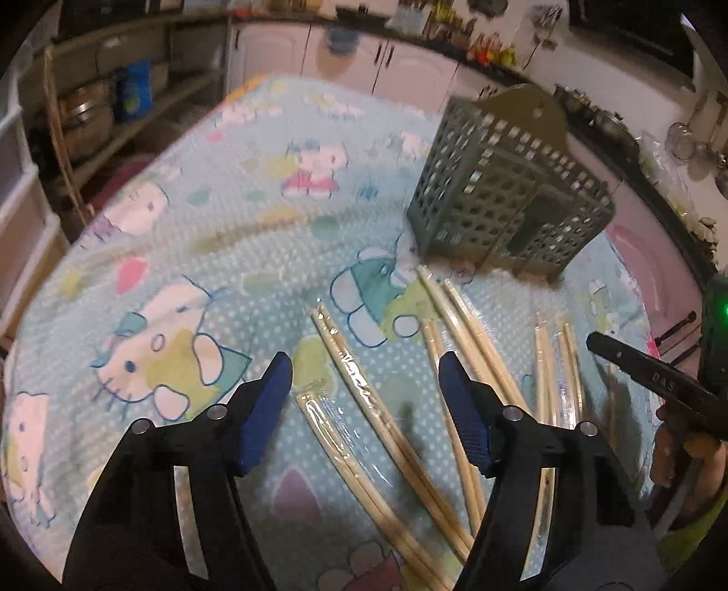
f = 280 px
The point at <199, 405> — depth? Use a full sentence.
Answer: The estimated depth of the point at <199, 405> from the camera is 117mm.
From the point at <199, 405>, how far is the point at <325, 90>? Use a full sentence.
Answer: The point at <199, 405> and the point at <325, 90> sit about 550mm from each other.
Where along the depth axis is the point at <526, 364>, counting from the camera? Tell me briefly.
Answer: The scene depth at the point at <526, 364> is 185mm.
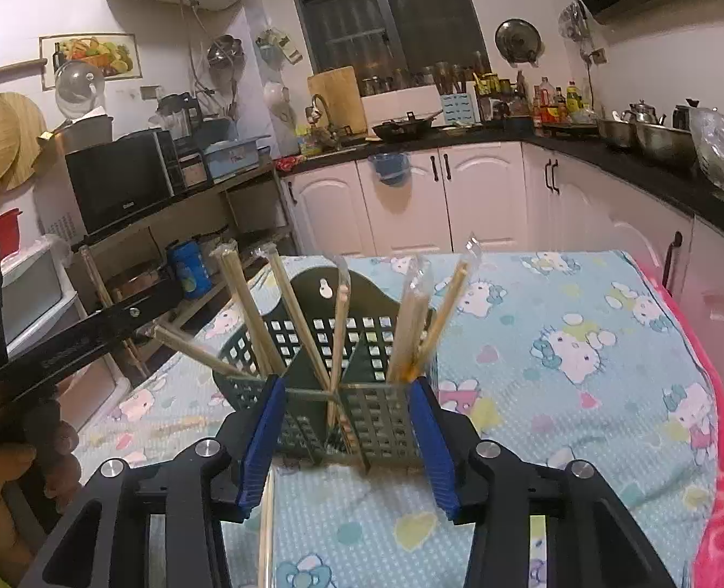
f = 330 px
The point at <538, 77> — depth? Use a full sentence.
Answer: The estimated depth of the point at <538, 77> from the camera is 1491mm.
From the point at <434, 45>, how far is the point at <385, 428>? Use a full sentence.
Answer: The point at <434, 45> and the point at <385, 428> sit about 2258mm from each other.
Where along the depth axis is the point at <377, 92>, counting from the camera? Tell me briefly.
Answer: The scene depth at the point at <377, 92> is 1869mm.
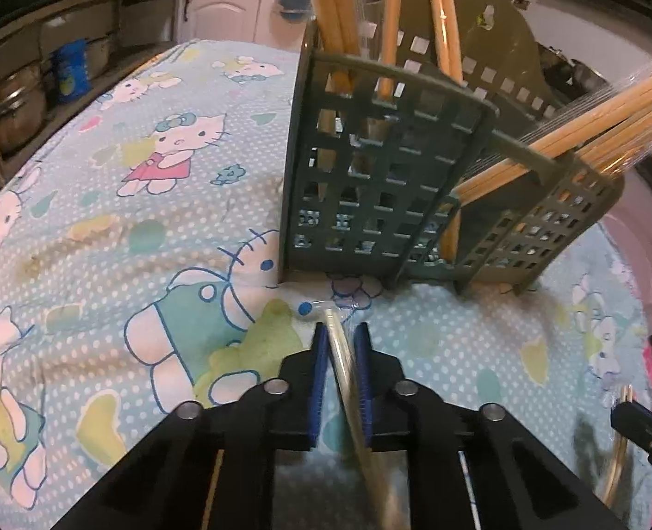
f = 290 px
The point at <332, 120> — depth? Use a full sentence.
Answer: The estimated depth of the point at <332, 120> from the camera is 80mm.
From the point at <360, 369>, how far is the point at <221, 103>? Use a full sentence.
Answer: The point at <360, 369> and the point at <221, 103> sit about 274mm from each other.
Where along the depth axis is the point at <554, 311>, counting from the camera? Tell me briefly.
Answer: The scene depth at the point at <554, 311> is 165mm.
